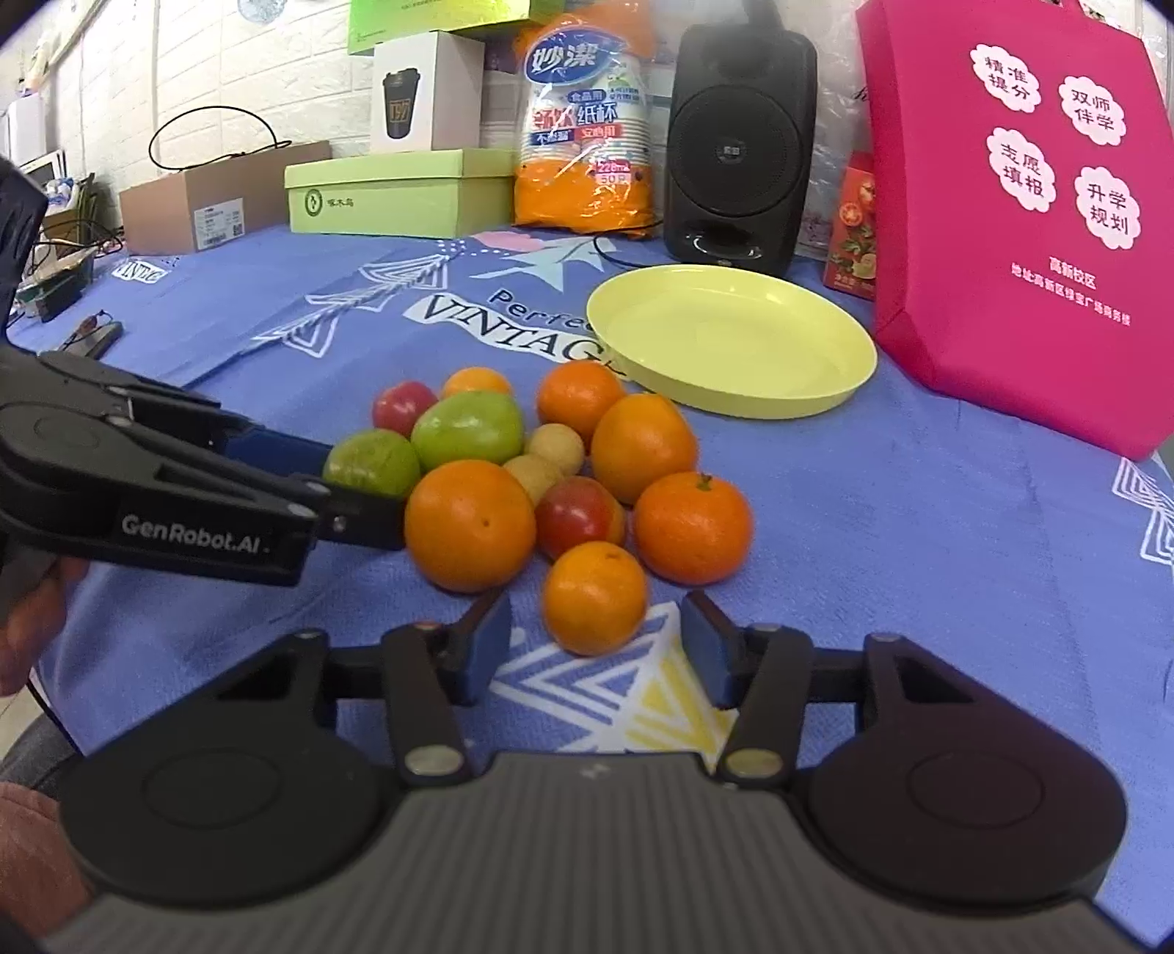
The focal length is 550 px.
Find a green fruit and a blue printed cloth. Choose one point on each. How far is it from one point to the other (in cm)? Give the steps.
Green fruit: pixel (470, 425), depth ≈ 20.8 cm
Blue printed cloth: pixel (1000, 541), depth ≈ 20.1 cm
Difference across the image ≈ 24.3 cm
Depth difference = 20.8 - 20.1 = 0.7 cm
Distance = √(difference across the image² + depth difference²) = √(24.3² + 0.7²) = 24.3 cm
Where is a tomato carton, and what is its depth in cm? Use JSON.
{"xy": [850, 269], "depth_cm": 41.0}
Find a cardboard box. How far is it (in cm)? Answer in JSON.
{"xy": [425, 84], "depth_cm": 46.2}
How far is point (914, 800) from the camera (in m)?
0.044
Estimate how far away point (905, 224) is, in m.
0.284
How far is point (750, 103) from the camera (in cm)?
36.1
